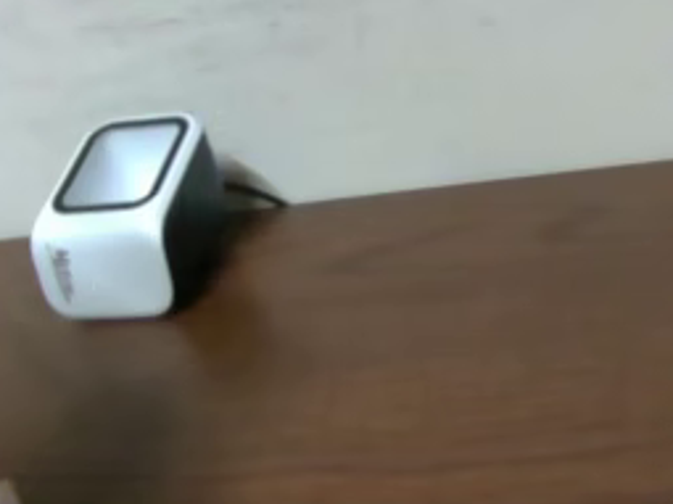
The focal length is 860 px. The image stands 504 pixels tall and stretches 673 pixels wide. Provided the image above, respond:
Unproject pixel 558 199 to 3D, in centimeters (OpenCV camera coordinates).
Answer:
(14.7, -3.5, 55.3)

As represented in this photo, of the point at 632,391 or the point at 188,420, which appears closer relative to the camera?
the point at 632,391

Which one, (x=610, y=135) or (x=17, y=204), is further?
(x=17, y=204)

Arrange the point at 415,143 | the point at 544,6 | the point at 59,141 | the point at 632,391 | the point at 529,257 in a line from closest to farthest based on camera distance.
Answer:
the point at 632,391
the point at 529,257
the point at 544,6
the point at 415,143
the point at 59,141

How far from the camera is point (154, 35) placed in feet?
1.966

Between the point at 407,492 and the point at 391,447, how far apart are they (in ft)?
0.102

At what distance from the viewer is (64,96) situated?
631 mm

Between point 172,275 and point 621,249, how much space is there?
0.258 metres

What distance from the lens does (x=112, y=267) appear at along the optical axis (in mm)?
512

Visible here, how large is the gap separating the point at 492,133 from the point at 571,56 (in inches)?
2.86

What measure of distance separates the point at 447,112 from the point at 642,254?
17.7 cm

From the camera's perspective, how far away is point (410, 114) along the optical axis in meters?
0.589

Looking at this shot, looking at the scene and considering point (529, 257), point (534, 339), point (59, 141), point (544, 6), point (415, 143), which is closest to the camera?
point (534, 339)

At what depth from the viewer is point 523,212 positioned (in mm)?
544

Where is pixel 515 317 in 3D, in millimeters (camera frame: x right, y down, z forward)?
(95, 34, 439)

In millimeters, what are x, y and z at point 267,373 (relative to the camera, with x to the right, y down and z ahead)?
(-33, 63, 446)

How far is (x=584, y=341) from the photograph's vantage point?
0.406 meters

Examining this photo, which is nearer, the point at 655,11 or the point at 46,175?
the point at 655,11

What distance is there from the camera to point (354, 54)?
57.7 centimetres

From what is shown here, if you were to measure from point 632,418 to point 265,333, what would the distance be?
0.214 m

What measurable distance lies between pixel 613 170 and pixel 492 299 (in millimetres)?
175

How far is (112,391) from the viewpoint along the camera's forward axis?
0.465m

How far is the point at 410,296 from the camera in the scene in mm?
483
